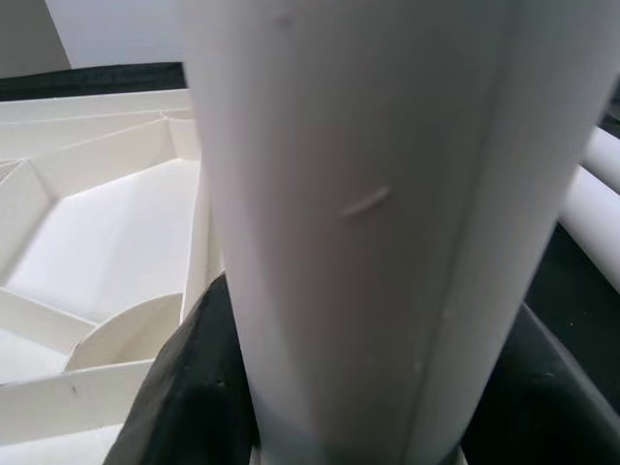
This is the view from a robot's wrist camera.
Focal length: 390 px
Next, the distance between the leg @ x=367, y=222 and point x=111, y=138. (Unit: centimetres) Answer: 27cm.
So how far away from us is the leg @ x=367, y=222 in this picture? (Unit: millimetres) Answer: 49mm.
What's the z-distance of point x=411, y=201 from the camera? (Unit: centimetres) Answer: 5cm.
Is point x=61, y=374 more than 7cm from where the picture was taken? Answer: Yes.
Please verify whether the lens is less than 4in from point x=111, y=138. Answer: No.
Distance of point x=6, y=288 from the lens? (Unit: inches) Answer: 7in.
